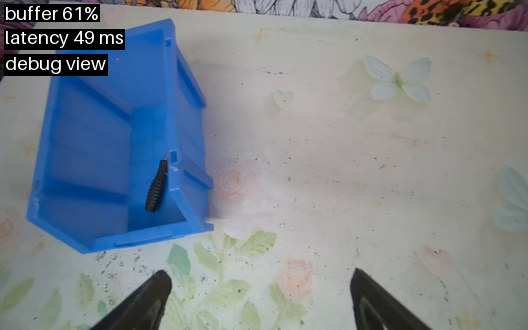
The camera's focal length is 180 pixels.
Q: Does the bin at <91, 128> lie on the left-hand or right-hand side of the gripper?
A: Left.
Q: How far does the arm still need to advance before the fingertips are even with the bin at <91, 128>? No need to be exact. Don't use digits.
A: Eighteen centimetres.
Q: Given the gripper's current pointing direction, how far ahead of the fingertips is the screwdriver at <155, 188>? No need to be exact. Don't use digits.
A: Seventeen centimetres.
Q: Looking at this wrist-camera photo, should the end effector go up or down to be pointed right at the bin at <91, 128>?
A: Up.
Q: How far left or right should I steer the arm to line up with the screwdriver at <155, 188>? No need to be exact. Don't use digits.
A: Left fifteen centimetres.
